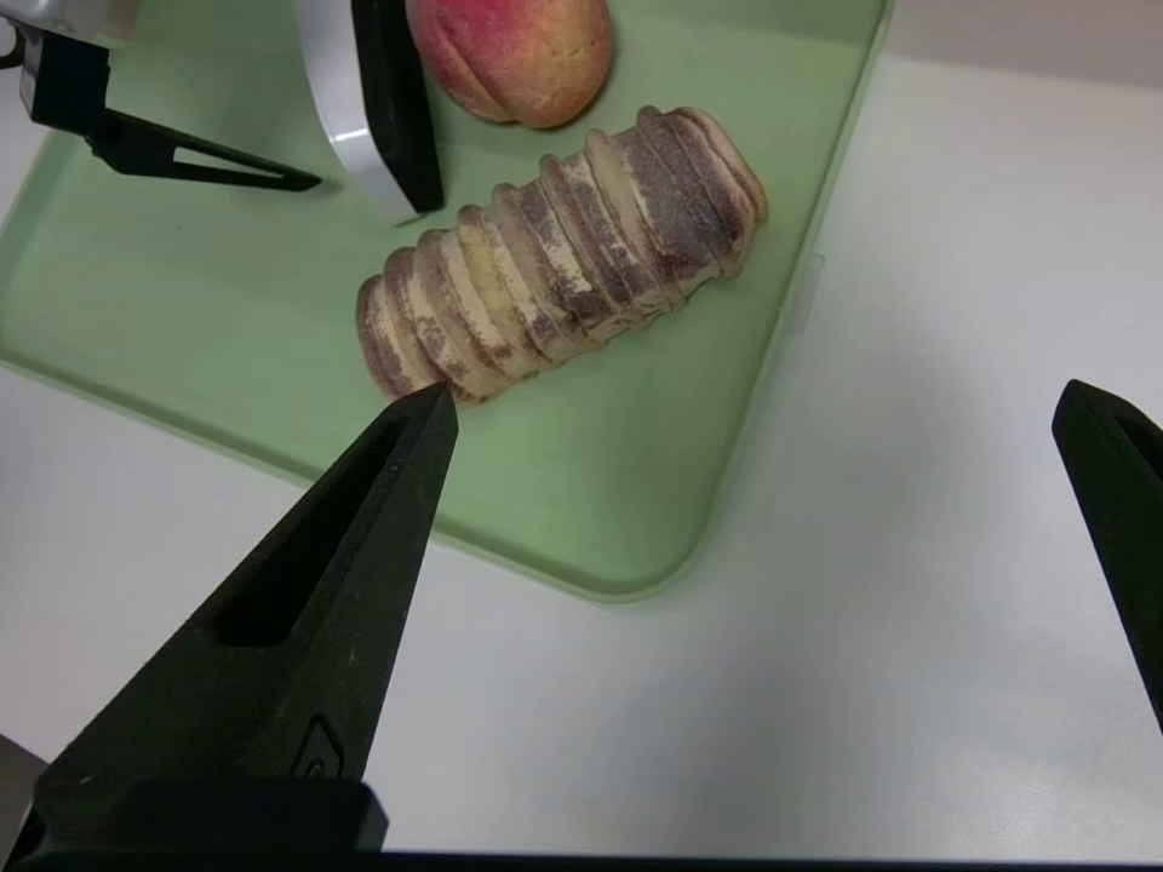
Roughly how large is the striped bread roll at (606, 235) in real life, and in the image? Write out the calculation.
True span: about 14.8 cm
Edges: (368, 367), (744, 160)
Apparent span = sqrt((744 - 368)^2 + (367 - 160)^2) = 429 px
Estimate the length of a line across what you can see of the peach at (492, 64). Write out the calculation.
True span: about 6.7 cm
Edges: (425, 64), (609, 64)
Apparent span = 609 - 425 = 184 px
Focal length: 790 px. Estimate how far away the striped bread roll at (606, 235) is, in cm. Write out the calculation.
Distance = focal length * true span / apparent span = 790 * 14.8 / 429 = 27.3 cm
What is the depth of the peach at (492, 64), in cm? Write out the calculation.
Distance = focal length * true span / apparent span = 790 * 6.7 / 184 = 28.8 cm
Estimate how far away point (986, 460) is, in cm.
25.3
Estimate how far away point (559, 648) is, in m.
0.274
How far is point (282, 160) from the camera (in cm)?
35.3
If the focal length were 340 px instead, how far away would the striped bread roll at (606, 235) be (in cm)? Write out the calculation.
Distance = focal length * true span / apparent span = 340 * 14.8 / 429 = 11.7 cm
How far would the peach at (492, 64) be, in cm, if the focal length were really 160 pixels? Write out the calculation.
Distance = focal length * true span / apparent span = 160 * 6.7 / 184 = 5.8 cm
